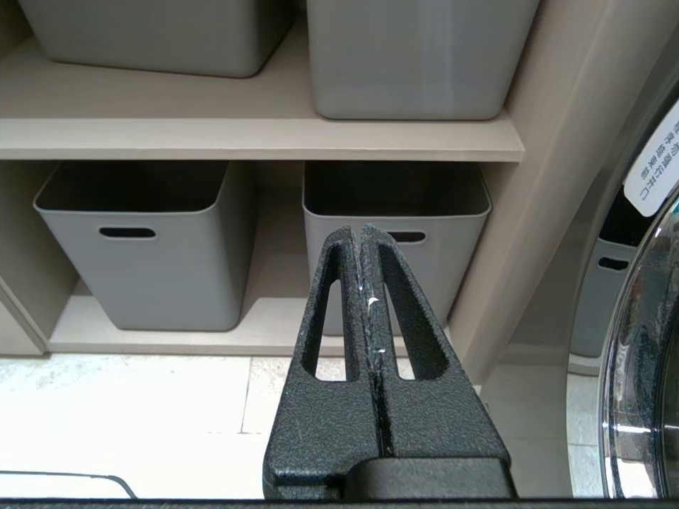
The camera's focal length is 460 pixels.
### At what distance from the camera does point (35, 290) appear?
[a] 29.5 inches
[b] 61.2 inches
a

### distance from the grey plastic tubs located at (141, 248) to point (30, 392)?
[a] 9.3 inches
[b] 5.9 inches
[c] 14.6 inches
c

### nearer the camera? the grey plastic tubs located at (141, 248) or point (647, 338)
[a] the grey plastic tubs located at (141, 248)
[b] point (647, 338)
b

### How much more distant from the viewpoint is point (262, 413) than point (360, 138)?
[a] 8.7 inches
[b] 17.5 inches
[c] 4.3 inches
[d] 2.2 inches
a

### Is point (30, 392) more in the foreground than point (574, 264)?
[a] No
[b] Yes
a

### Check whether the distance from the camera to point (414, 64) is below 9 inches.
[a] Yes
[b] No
b

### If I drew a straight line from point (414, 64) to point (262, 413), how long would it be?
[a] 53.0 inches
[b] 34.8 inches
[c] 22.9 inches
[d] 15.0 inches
c

